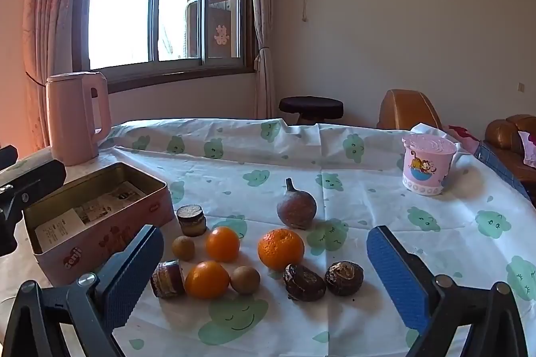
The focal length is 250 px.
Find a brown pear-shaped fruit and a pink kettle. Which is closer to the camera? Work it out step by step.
Brown pear-shaped fruit: at (296, 208), depth ≈ 28.1 cm
Pink kettle: at (73, 135), depth ≈ 45.0 cm
Comparison: 28.1 < 45.0
Closer to the camera: brown pear-shaped fruit
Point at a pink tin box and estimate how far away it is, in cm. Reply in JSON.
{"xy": [89, 206], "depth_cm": 31.4}
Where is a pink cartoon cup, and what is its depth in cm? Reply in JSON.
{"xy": [429, 153], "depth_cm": 32.7}
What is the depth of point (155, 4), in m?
1.329
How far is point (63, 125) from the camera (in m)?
0.431
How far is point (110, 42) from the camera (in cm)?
115.8
